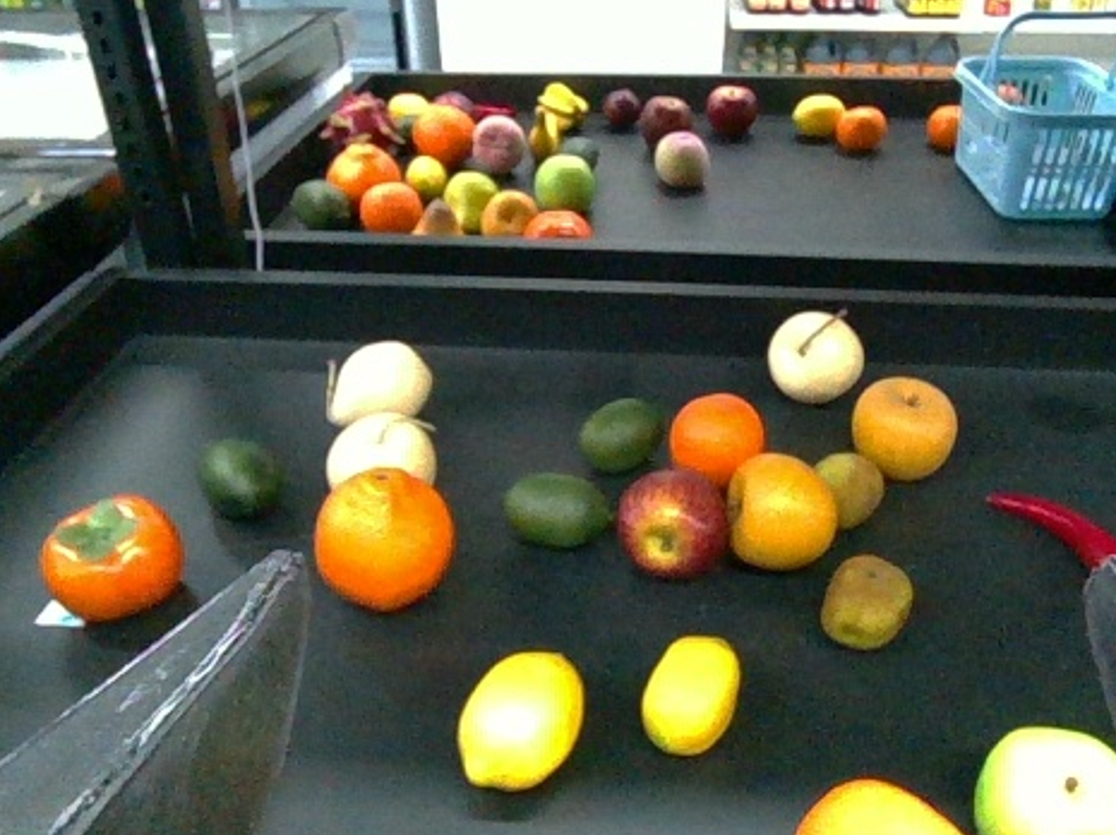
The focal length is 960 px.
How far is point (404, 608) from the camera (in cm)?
68.2
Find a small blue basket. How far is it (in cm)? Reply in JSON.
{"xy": [1047, 159], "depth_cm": 131.3}
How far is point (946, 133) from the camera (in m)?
1.608
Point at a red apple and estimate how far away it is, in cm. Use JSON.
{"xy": [673, 519], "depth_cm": 67.7}
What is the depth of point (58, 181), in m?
0.989
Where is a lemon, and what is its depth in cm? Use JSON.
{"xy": [524, 711], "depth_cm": 54.2}
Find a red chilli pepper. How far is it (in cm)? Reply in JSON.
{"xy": [1088, 538], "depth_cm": 71.6}
